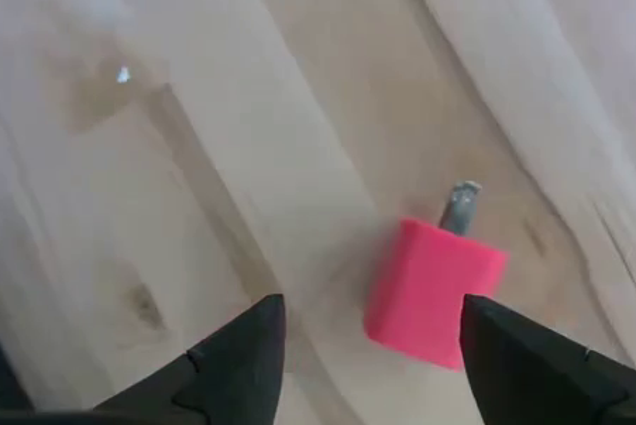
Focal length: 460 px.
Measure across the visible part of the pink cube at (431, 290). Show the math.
True span: about 6.5 cm
Opposite edges: (405, 353), (476, 184)
Apparent span = sqrt((476 - 405)^2 + (353 - 184)^2) = 183 px
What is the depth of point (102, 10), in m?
0.165
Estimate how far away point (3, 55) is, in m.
0.166
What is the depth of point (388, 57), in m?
0.163
